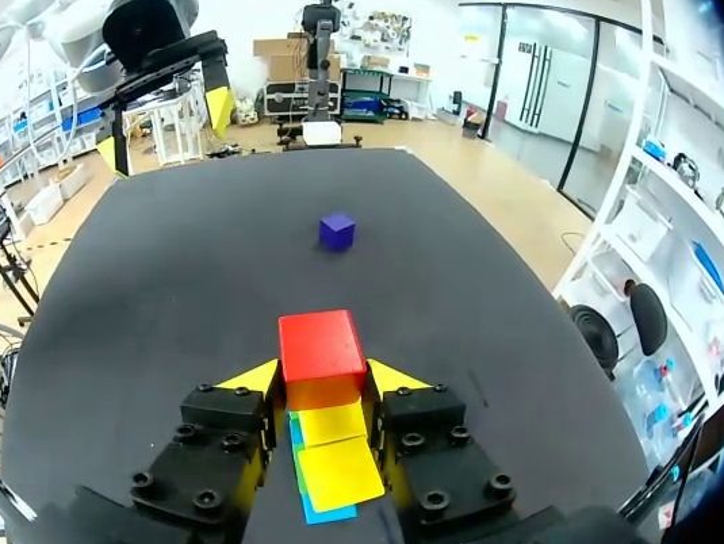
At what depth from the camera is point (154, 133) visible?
1908 millimetres

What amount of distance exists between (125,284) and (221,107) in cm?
23.3

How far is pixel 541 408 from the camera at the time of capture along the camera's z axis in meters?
0.210

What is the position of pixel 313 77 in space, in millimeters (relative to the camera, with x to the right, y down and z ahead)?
(-361, -1580, 1916)

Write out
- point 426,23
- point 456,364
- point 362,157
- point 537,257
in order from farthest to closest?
1. point 426,23
2. point 537,257
3. point 362,157
4. point 456,364

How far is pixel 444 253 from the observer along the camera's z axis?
0.357 meters

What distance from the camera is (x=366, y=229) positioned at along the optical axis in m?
0.374

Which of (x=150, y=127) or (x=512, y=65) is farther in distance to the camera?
(x=512, y=65)

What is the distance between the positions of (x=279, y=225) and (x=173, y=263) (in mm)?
145

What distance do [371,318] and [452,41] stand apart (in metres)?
5.211

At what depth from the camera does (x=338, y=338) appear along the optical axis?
0.339ft

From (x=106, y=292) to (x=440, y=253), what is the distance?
41.6cm

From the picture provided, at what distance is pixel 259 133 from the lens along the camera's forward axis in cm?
286.7

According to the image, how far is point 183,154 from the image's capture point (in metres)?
2.038

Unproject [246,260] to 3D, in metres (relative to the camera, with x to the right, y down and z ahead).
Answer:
(-0.129, -0.012, 0.305)

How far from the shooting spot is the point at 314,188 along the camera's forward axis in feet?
1.437

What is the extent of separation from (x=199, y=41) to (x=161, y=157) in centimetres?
274.0

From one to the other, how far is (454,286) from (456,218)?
15.4 cm

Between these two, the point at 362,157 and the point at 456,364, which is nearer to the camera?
the point at 456,364

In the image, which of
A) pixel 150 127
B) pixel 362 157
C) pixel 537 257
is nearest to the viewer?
pixel 362 157

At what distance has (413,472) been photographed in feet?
0.173

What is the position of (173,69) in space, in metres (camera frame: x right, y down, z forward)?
(-0.165, -0.183, 0.167)
